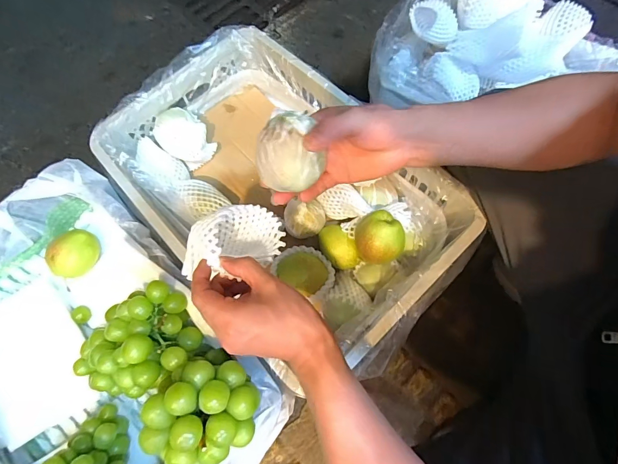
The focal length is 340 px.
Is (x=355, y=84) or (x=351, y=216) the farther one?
(x=355, y=84)

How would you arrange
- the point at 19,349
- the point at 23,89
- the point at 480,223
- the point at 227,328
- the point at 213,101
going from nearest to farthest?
the point at 227,328 < the point at 480,223 < the point at 19,349 < the point at 213,101 < the point at 23,89

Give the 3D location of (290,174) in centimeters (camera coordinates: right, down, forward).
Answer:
(-1.7, -5.3, 31.6)

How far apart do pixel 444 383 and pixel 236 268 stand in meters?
0.541

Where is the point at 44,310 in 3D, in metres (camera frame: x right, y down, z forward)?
(-0.424, 0.126, 0.554)

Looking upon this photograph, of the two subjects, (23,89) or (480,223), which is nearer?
(480,223)

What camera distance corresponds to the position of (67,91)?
3.848ft

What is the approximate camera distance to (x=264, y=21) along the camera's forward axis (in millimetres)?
1272

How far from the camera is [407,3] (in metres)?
0.691

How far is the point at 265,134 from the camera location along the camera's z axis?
12.59 inches

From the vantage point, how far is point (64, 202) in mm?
573

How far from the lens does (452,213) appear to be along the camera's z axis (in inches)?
20.65

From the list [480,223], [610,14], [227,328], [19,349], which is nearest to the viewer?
[227,328]

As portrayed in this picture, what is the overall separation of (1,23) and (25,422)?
148.5 cm

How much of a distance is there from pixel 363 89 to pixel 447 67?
613 millimetres

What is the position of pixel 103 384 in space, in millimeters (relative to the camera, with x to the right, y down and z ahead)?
(-262, 195, 440)

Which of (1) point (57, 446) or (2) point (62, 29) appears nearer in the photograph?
(1) point (57, 446)

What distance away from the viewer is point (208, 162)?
657 mm

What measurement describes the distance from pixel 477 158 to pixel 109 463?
58.0 cm

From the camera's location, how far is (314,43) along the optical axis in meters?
1.211

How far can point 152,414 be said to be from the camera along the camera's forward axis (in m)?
0.334

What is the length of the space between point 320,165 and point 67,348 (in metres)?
0.519

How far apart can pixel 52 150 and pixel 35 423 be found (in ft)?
2.781
